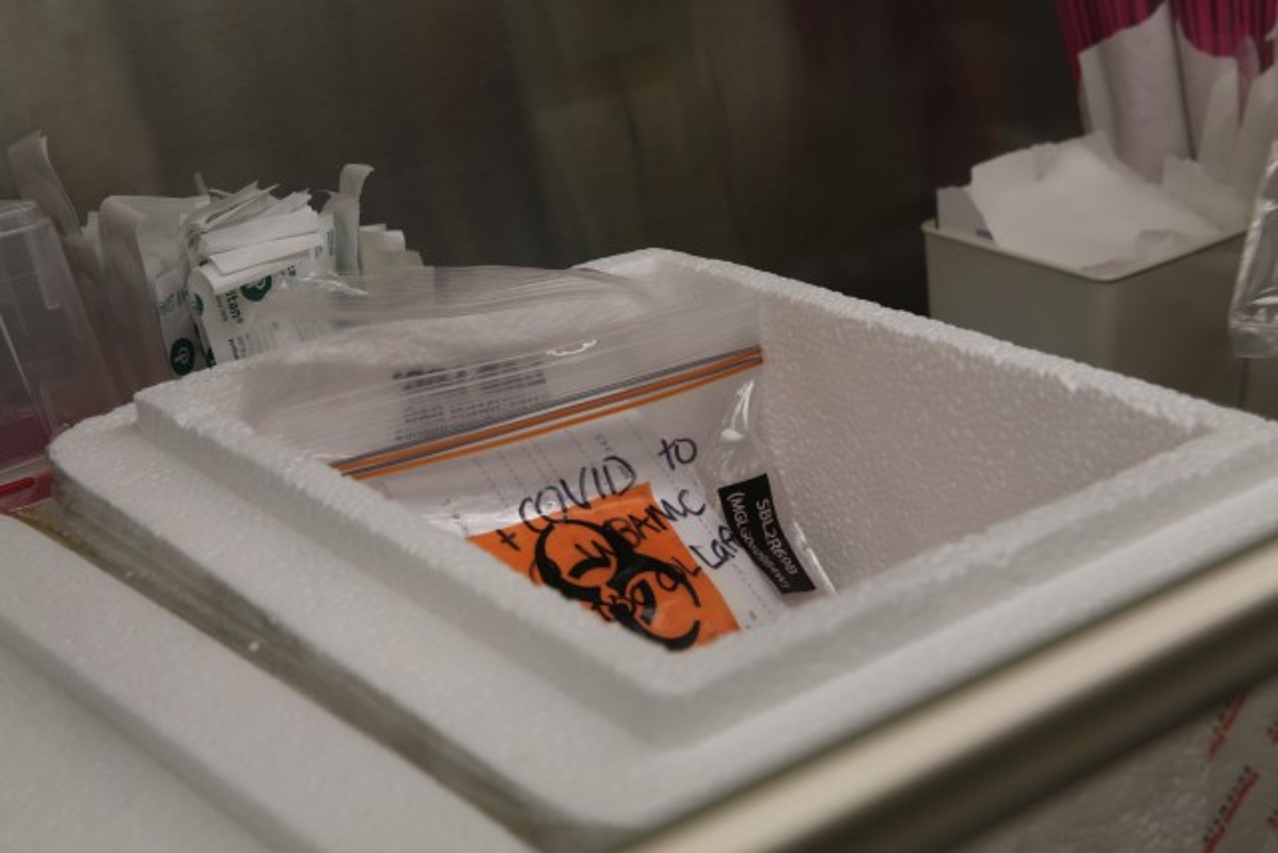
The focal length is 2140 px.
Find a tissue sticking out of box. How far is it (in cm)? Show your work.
Location: (1089, 206)
Edges: (937, 198), (1245, 214)
Apparent size = sqrt((1245 - 937)**2 + (214 - 198)**2) = 308 px
True size ~ 12.8 cm
Distance from the camera = focal length * true size / apparent size = 2140 * 12.8 / 308 = 88.9 cm
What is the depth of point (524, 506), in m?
0.700
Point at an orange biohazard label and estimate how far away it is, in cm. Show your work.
Location: (620, 566)
Edges: (472, 536), (735, 620)
Apparent size = sqrt((735 - 472)**2 + (620 - 536)**2) = 276 px
True size ~ 8.8 cm
Distance from the camera = focal length * true size / apparent size = 2140 * 8.8 / 276 = 68.2 cm
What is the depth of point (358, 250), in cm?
79.6
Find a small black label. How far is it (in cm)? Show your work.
Location: (763, 534)
Edges: (735, 484), (797, 592)
Apparent size = sqrt((797 - 735)**2 + (592 - 484)**2) = 125 px
True size ~ 4.1 cm
Distance from the camera = focal length * true size / apparent size = 2140 * 4.1 / 125 = 70.2 cm
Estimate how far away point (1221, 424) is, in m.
0.568
